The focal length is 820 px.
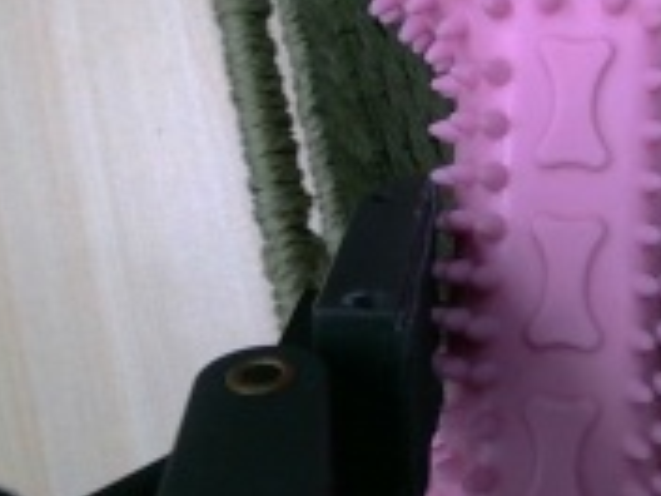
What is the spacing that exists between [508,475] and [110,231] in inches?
9.52

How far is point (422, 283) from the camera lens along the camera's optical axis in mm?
78

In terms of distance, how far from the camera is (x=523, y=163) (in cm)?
7.8

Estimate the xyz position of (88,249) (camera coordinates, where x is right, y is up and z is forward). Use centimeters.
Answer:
(-8.1, 0.0, 30.3)

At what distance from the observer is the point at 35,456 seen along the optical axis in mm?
304

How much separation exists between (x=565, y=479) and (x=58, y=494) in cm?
25.7

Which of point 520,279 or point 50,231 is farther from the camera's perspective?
point 50,231

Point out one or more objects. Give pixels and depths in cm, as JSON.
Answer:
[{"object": "pink spiky bone toy", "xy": [580, 88], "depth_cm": 7.5}]

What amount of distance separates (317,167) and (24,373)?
0.157m

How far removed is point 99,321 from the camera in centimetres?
30.0

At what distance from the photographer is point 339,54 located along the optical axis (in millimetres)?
267

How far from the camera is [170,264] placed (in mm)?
294

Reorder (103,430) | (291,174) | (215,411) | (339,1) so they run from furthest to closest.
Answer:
1. (103,430)
2. (339,1)
3. (291,174)
4. (215,411)

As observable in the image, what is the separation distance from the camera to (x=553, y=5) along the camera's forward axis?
7.6cm

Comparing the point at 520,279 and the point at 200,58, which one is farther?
the point at 200,58

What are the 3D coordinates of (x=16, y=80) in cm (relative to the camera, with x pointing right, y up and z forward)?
(-11.1, 6.1, 31.5)

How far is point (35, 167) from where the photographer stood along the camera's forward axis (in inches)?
12.22
